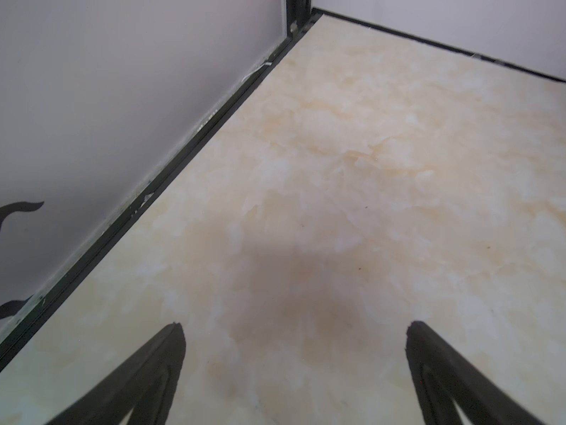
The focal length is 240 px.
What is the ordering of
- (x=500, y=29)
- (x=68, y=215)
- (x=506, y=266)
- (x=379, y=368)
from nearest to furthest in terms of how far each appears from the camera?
(x=379, y=368)
(x=506, y=266)
(x=68, y=215)
(x=500, y=29)

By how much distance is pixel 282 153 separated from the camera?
22.2 centimetres

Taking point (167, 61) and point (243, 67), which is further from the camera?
point (243, 67)

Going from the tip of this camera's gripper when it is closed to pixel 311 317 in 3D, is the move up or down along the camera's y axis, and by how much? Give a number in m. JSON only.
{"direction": "down", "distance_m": 0.018}

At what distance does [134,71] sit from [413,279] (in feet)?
0.926

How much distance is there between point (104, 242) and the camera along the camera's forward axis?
228mm

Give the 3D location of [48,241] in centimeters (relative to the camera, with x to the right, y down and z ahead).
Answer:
(-20.1, 2.3, 21.4)

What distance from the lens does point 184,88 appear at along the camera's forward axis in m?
0.260

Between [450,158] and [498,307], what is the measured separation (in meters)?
0.121

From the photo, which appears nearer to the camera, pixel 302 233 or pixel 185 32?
pixel 302 233

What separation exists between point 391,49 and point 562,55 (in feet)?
0.649

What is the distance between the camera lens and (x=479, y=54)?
29.8 cm

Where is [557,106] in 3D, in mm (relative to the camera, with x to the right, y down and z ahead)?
(294, -106, 235)

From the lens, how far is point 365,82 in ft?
0.863

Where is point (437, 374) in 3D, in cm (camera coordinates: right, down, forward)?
(4.8, 4.7, 7.3)

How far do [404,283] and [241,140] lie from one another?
182mm

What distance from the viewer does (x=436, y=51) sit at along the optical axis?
0.283m

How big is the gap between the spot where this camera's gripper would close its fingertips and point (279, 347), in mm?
67

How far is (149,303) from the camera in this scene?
170mm

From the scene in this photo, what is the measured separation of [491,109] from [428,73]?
0.250 ft

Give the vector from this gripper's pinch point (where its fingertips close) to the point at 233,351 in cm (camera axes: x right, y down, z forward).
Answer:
(-3.4, 3.5, 5.9)

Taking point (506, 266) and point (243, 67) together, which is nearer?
point (506, 266)

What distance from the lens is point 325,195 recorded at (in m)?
0.201

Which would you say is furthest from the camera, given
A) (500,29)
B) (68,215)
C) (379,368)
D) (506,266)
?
(500,29)

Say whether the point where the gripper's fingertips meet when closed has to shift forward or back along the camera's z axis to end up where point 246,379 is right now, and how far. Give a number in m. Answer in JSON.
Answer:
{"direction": "forward", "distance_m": 0.052}

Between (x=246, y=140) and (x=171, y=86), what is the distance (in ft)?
0.330

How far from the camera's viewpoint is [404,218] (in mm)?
189
